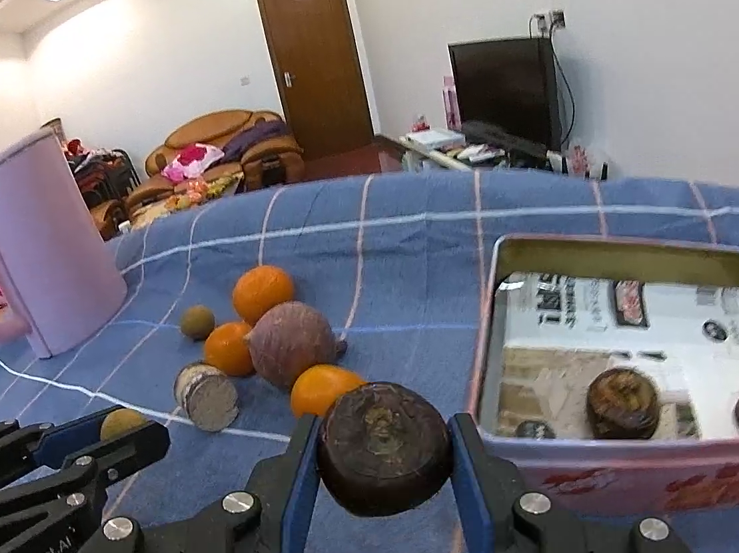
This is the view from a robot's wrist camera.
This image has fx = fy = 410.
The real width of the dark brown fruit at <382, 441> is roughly 3.6 centimetres.
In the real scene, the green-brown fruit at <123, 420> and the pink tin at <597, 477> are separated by 19.5 centimetres, point to point.
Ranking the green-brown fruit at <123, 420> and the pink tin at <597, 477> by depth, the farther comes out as the green-brown fruit.
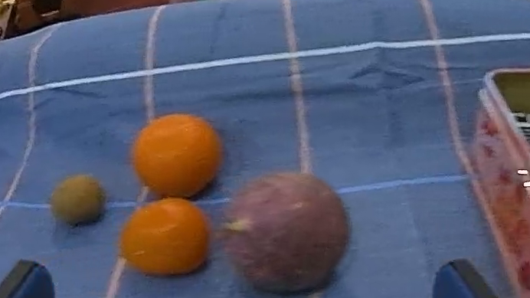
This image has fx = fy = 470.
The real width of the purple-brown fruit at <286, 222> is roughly 4.8 centimetres.
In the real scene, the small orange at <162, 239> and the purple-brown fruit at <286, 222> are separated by 5.6 centimetres, point to point.
